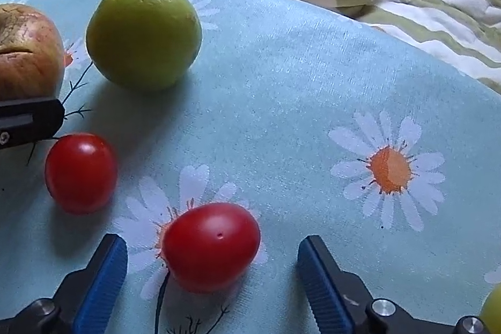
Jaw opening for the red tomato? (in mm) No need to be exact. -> 35mm
